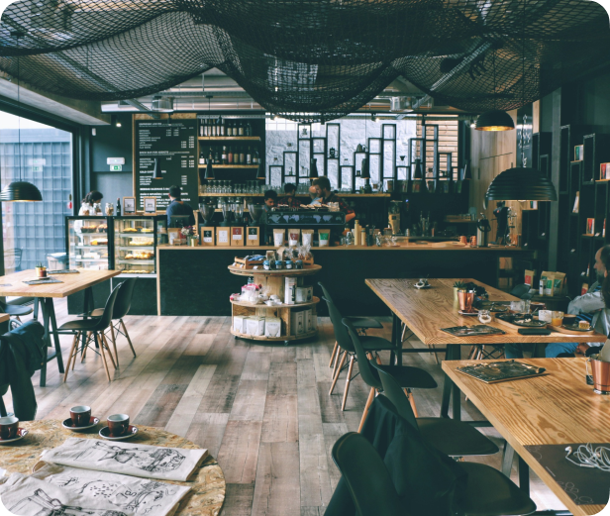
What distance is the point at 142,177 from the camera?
32.2 ft

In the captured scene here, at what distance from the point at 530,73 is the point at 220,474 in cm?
212

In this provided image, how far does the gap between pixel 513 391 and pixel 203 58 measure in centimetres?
170

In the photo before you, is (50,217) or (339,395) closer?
(339,395)

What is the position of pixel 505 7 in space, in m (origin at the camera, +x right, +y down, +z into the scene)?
(0.55, -0.69, 1.47)

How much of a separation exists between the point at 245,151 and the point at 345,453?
8.97m

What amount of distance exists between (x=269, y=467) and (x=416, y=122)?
849 centimetres

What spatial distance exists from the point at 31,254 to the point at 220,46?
7445 mm

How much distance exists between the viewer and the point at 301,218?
6.94 metres

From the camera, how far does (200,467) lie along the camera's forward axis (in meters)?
1.47

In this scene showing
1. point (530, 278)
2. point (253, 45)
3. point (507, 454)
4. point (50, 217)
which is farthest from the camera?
point (50, 217)

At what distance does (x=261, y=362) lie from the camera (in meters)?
5.07

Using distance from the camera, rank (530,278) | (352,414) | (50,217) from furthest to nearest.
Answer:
(50,217)
(530,278)
(352,414)

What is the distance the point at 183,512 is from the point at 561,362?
1.90 metres

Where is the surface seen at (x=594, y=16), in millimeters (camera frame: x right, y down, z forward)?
(828, -691, 1523)

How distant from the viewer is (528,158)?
7.55 metres

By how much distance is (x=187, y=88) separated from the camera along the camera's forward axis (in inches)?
316

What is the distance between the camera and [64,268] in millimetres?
5613

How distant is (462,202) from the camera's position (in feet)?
33.2

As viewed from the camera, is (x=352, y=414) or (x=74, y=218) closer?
(x=352, y=414)

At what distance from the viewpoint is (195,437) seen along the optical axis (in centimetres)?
338

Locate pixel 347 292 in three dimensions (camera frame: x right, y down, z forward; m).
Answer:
(0.56, 0.46, 7.05)
